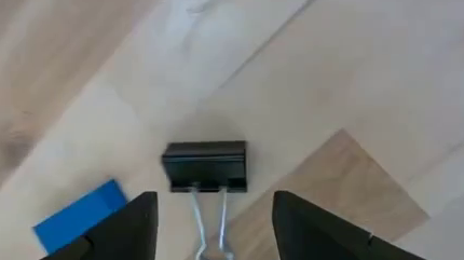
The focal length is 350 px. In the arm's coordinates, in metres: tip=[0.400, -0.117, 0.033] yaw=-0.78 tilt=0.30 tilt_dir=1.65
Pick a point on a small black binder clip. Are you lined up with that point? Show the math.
Small black binder clip: pixel (205, 169)
Spot straight below the gripper: (229, 182)
Error right in the image: about -0.010 m
Error up in the image: about 0.006 m
Image right, in the arm's axes = (cos(yaw), sin(yaw)) = (cos(-0.78), sin(-0.78)) = (0.711, -0.703)
Image up, in the arm's axes = (-sin(yaw), cos(yaw)) = (0.703, 0.711)
Move = error right * image right + error up * image up = -0.010 * (0.711, -0.703) + 0.006 * (0.703, 0.711) = (-0.003, 0.011) m
New position = tip + move = (0.400, -0.117) + (-0.003, 0.011) = (0.397, -0.106) m
Length of the move = sqrt((-0.003)^2 + 0.011^2) = 0.011 m
Lined up (within 0.02 m)? 0.011 < 0.02, so yes
